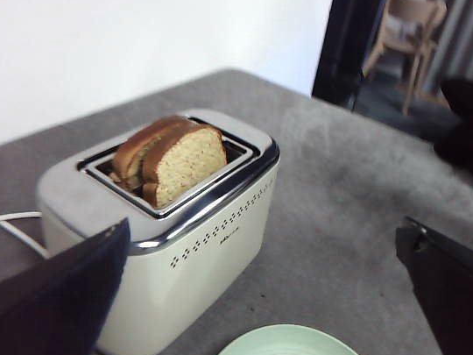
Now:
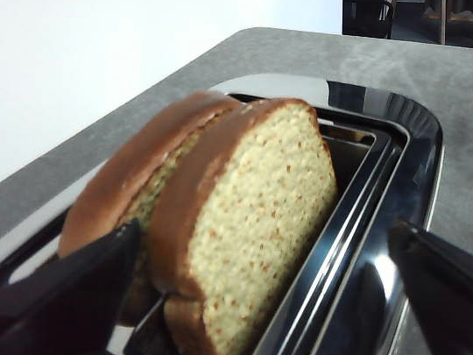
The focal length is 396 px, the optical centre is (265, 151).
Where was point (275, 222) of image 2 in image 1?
[191, 170]
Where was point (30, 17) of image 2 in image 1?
[80, 35]
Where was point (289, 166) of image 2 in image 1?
[202, 151]
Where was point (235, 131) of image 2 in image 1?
[183, 132]
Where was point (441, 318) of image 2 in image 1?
on the gripper
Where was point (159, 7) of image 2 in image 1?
[167, 42]
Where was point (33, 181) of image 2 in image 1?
[52, 141]
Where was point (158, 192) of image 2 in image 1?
[151, 147]
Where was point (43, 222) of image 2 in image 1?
[96, 151]
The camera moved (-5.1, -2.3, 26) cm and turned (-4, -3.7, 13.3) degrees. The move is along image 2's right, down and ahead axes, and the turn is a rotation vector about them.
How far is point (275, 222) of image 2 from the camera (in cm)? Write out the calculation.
In image 1: (191, 170)
Lens distortion: small
Without the rotation = (191, 170) rotated by (4, 3.7, -13.3) degrees = (220, 156)
Shift in y = 156 - 222 = -66 px
Pixels from centre = 156 - 151 = 5 px
Depth = (focal length * move down - pixels from centre * move ahead) / shift = (396 * (-2.3) - 5 * 26) / (-66) = (-910.8 - 130) / (-66) = -1040.8 / (-66) = 15.8 cm
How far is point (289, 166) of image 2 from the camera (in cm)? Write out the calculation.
In image 1: (202, 151)
Lens distortion: small
Without the rotation = (202, 151) rotated by (4, 3.7, -13.3) degrees = (226, 135)
Shift in x = 226 - 289 = -63 px
Pixels from centre = 226 - 265 = -39 px
Depth = (focal length * move right - pixels from centre * move ahead) / shift = (396 * (-5.1) - (-39) * 26) / (-63) = (-2019.6 - (-1014)) / (-63) = -1005.6 / (-63) = 16.0 cm
